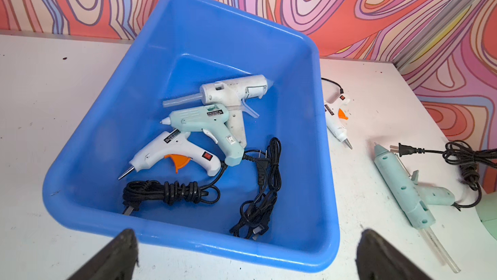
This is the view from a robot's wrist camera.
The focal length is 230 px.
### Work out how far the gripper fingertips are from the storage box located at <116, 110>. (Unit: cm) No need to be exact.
~26 centimetres.

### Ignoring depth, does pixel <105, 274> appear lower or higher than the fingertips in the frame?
Lower.

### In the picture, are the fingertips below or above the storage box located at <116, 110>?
Below.

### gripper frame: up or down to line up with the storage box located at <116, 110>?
Down.

